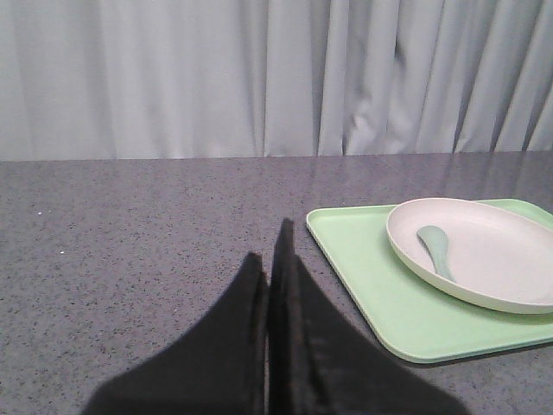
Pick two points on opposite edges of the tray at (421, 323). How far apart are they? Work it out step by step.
Real size ≈ 26.5 cm
Opposite edges: (307, 219), (497, 350)
Size in the image = √((497 - 307)² + (350 - 219)²) = 231 px
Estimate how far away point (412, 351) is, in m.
0.38
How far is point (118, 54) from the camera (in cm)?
66.3
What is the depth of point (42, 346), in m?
0.35
